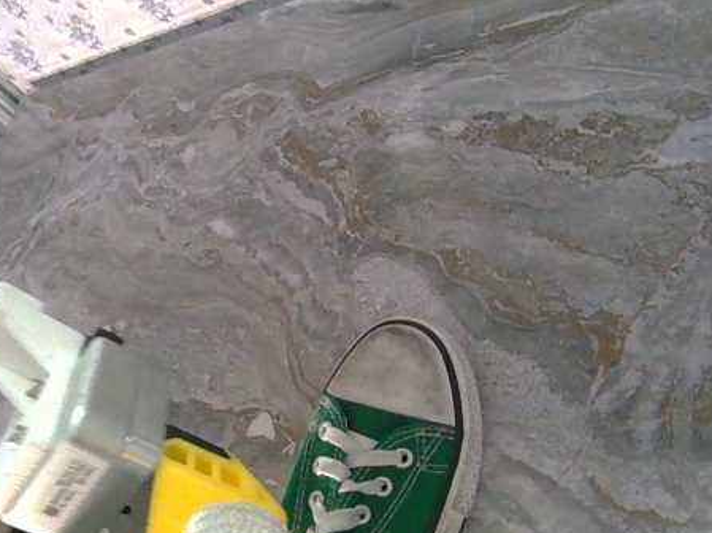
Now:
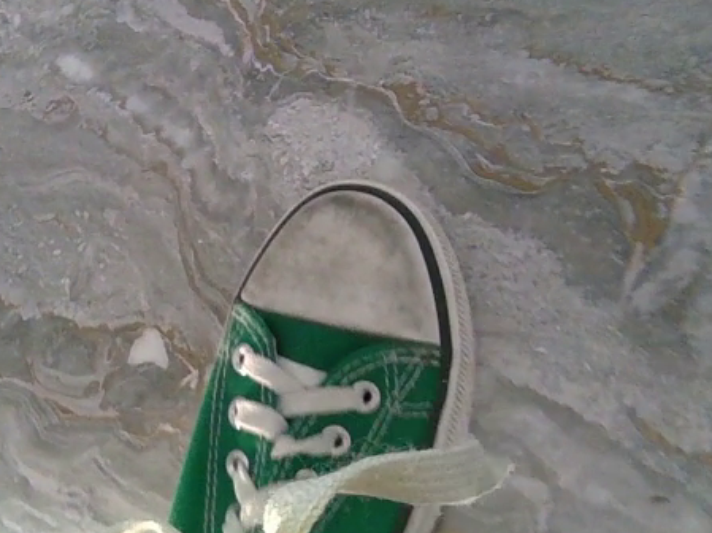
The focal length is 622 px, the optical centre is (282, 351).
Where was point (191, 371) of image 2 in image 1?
[290, 443]
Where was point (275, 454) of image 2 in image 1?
[341, 490]
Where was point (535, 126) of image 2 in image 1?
[535, 282]
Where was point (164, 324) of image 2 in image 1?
[273, 409]
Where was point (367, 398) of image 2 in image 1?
[404, 459]
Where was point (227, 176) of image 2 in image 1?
[323, 308]
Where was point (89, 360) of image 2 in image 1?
[219, 433]
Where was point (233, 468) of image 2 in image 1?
[313, 501]
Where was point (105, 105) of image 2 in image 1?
[241, 255]
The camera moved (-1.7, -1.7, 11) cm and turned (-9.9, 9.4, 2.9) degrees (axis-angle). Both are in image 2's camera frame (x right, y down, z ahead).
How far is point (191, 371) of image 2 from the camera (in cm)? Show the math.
In image 1: (290, 443)
Lens distortion: small
Without the rotation = (290, 443) rotated by (9.9, -9.4, -2.9) degrees = (189, 337)
Parallax in y = 337 - 371 = -34 px
Pixels from centre = 337 - 351 = -14 px
Depth = (focal length * move down - pixels from centre * move ahead) / parallax = (622 * (-1.7) - (-14) * 11) / (-34) = (-1057.4 - (-154)) / (-34) = -903.4 / (-34) = 26.6 cm
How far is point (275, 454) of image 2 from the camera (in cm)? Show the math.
In image 1: (341, 490)
Lens distortion: small
Without the rotation = (341, 490) rotated by (9.9, -9.4, -2.9) degrees = (242, 379)
Parallax in y = 379 - 454 = -75 px
Pixels from centre = 379 - 351 = 28 px
Depth = (focal length * move down - pixels from centre * move ahead) / parallax = (622 * (-1.7) - 28 * 11) / (-75) = (-1057.4 - 308) / (-75) = -1365.4 / (-75) = 18.2 cm
